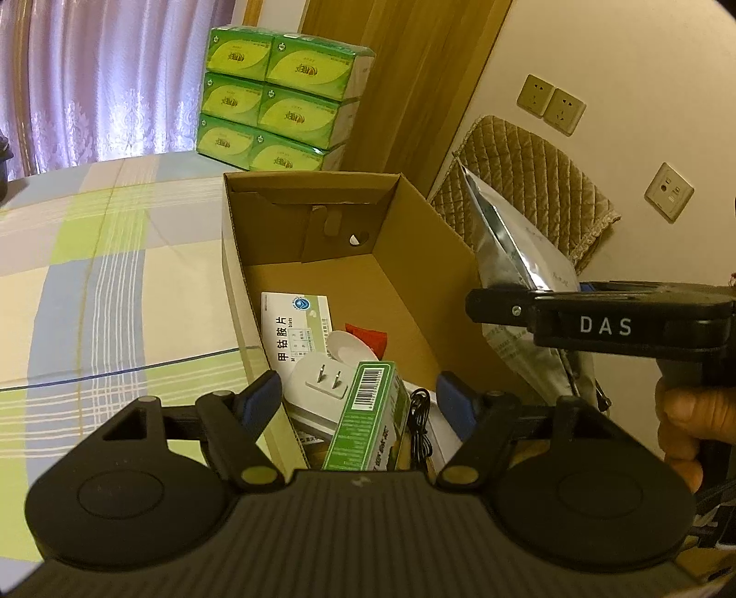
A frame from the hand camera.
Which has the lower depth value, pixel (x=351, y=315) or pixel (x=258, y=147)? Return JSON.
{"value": "pixel (x=351, y=315)"}
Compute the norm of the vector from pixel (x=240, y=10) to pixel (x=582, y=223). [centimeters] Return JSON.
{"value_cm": 117.5}
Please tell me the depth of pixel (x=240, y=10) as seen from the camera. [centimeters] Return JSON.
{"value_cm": 79.2}
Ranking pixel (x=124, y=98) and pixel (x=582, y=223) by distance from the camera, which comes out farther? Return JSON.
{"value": "pixel (x=124, y=98)"}
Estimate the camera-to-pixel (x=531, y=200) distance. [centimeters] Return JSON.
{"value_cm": 65.6}
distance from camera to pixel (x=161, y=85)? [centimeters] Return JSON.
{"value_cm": 100.8}
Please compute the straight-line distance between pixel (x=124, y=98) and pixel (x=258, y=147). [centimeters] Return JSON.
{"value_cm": 104.0}
